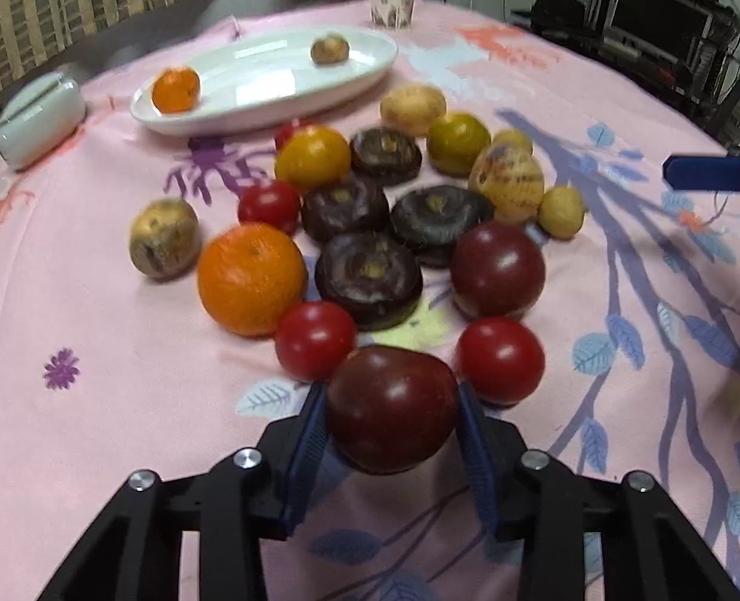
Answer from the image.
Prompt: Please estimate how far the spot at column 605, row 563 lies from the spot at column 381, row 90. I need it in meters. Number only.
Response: 0.34

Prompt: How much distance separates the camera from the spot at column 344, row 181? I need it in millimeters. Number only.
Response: 177

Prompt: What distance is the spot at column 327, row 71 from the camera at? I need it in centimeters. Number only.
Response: 31

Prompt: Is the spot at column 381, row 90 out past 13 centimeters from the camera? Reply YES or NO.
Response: YES.

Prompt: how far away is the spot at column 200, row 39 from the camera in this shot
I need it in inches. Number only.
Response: 19

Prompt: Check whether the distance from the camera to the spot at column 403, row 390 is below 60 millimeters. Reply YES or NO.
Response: NO.

